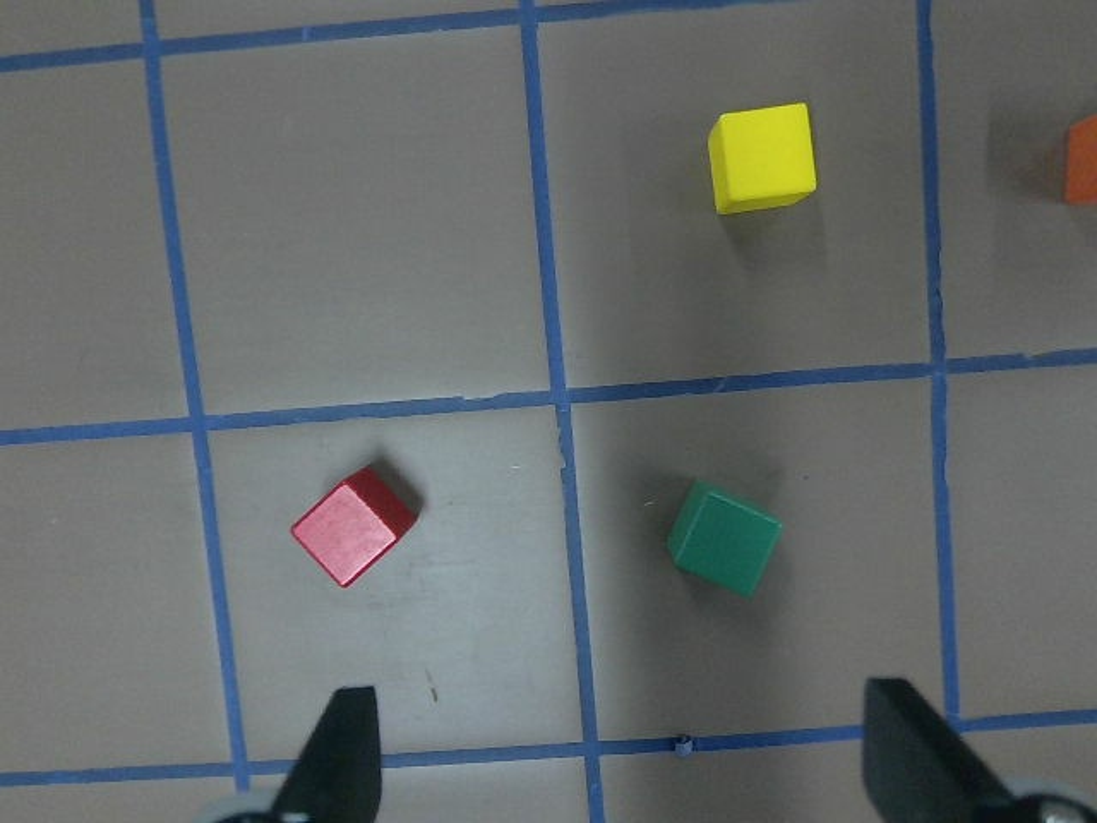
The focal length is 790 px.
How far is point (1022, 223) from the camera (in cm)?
49.7
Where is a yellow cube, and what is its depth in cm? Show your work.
Location: (760, 146)
Edges: (755, 110), (767, 207)
Size in the image = sqrt((767 - 755)^2 + (207 - 110)^2) = 98 px
True size: about 5.4 cm
Distance = focal length * true size / size in the image = 790 * 5.4 / 98 = 43.5 cm
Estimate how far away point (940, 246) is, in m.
0.500
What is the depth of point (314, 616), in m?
0.532
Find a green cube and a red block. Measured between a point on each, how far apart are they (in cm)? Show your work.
Green cube: pixel (722, 540), depth: about 46.8 cm
Red block: pixel (360, 518), depth: about 47.4 cm
Offset in the image plane: about 21.5 cm
Depth offset = 47.4 - 46.8 = 0.6 cm
Total distance = sqrt(offset in the image plane^2 + depth offset^2) = sqrt(21.5^2 + 0.6^2) = 21.5 cm
